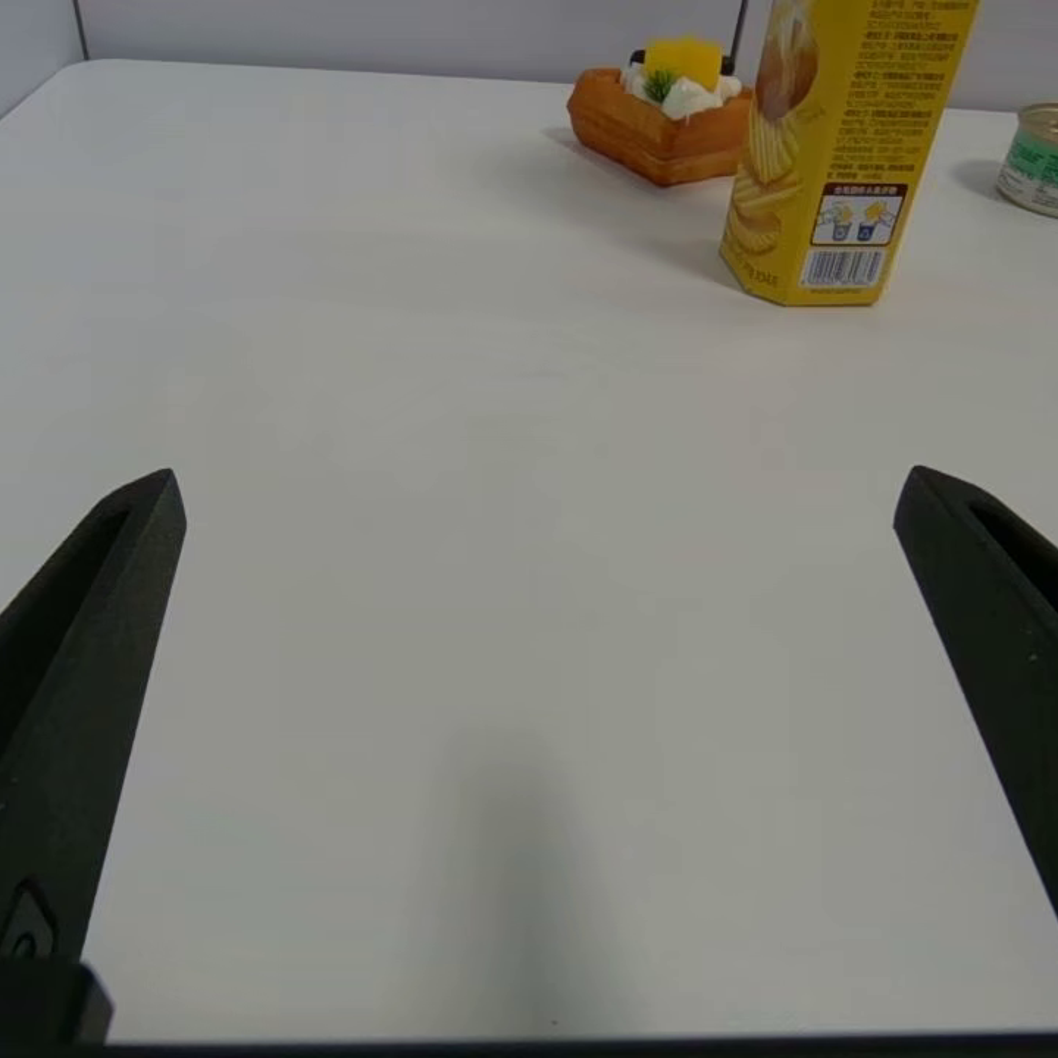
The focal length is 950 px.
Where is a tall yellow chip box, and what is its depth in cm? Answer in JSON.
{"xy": [833, 149], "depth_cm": 34.0}
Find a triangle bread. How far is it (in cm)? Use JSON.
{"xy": [654, 124], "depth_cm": 45.5}
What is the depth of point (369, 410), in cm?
31.3
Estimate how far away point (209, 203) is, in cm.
43.5
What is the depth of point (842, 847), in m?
0.20
